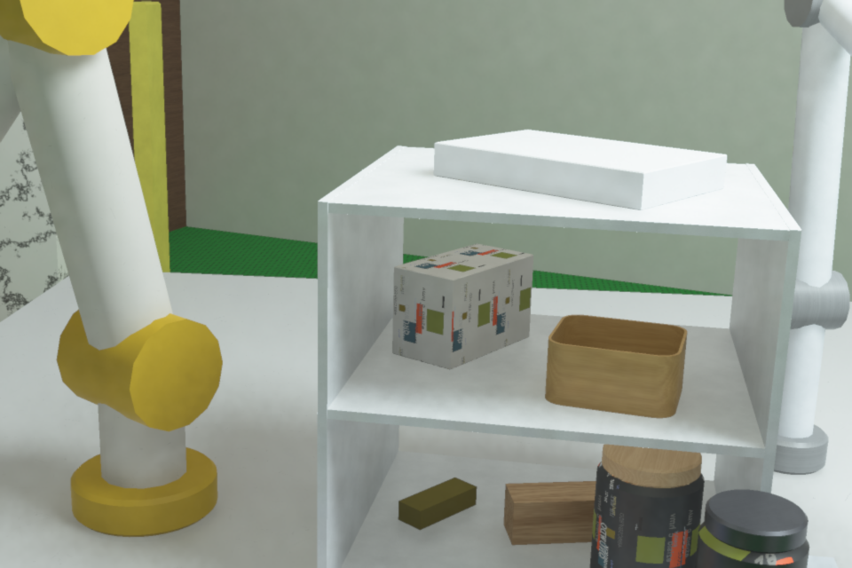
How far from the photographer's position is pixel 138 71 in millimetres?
2084

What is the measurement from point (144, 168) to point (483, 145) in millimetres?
1367

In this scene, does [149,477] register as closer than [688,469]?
No

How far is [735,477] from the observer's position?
3.071ft

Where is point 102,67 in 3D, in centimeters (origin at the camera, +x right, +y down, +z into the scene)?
(-25.1, -16.9, 87.2)

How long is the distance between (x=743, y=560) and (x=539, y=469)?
1.411ft

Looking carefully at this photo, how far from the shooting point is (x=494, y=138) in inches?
36.82

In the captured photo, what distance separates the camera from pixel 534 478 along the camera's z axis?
3.586 ft

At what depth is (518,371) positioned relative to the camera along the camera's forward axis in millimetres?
926

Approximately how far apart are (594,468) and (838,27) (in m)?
0.481

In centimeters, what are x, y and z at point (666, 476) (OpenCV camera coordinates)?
(17.7, 14.2, 82.9)

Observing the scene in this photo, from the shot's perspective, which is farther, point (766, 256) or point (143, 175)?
point (143, 175)

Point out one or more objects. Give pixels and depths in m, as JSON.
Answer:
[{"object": "block", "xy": [549, 512], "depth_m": 0.959}, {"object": "tray", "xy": [613, 369], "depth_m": 0.834}]

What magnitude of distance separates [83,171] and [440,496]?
0.416 m

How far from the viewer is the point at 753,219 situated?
2.540 ft

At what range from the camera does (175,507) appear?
97.7 centimetres

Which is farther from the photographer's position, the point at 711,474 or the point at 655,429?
the point at 711,474

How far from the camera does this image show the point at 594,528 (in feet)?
2.881
